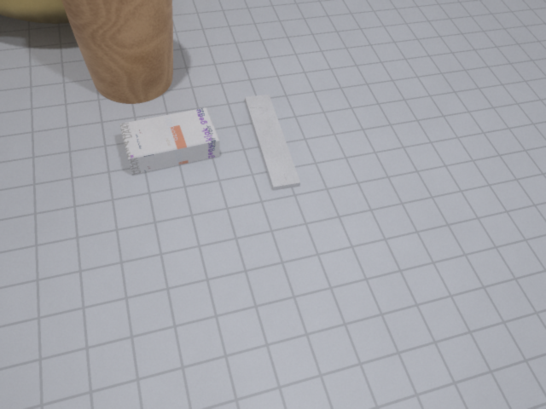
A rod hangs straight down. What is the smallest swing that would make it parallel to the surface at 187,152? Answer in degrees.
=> 0
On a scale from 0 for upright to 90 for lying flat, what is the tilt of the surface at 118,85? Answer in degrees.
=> 5
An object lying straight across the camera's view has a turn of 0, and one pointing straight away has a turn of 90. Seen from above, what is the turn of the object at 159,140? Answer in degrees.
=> 20
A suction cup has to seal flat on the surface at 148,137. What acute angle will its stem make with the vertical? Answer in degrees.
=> 0
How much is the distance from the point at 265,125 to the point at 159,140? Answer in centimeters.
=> 7.5
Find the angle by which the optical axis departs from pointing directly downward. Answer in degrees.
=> 35
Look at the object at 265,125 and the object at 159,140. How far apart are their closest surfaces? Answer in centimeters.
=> 2.8
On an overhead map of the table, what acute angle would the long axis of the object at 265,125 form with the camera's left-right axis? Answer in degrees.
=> 75
